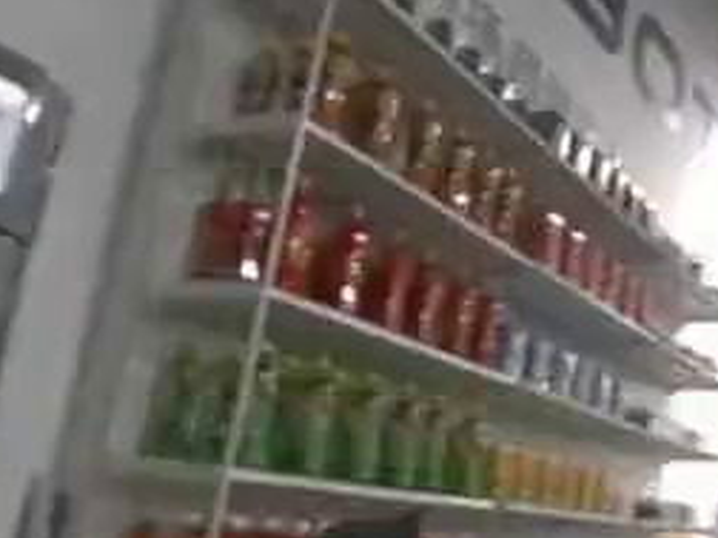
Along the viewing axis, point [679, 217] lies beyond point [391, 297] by 2.3 m.
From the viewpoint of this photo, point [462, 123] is 2.4 m away.
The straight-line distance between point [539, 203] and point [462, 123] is 0.6 m.
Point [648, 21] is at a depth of 4.0 m.
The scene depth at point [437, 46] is 2.1 m.
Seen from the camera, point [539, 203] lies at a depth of 2.9 m.
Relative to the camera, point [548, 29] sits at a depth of 3.3 m.
